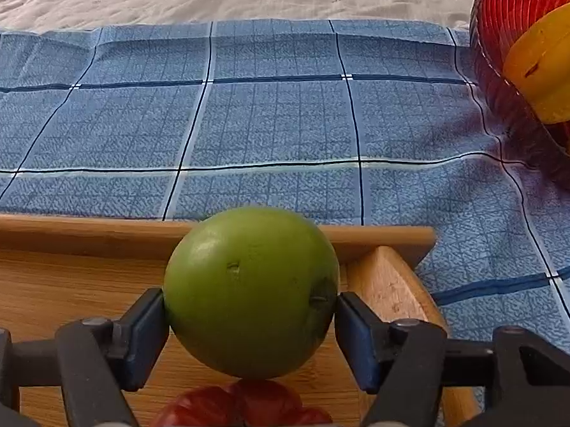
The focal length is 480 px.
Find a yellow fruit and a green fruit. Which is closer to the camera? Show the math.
Yellow fruit: at (567, 60), depth ≈ 26.9 cm
Green fruit: at (252, 279), depth ≈ 11.9 cm
Comparison: 11.9 < 26.9
Closer: green fruit
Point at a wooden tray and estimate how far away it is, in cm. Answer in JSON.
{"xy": [21, 273], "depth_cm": 21.6}
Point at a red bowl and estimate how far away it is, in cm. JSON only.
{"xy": [514, 0], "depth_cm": 31.8}
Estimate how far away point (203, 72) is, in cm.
37.0
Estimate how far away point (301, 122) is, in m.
0.31
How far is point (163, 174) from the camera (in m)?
0.28
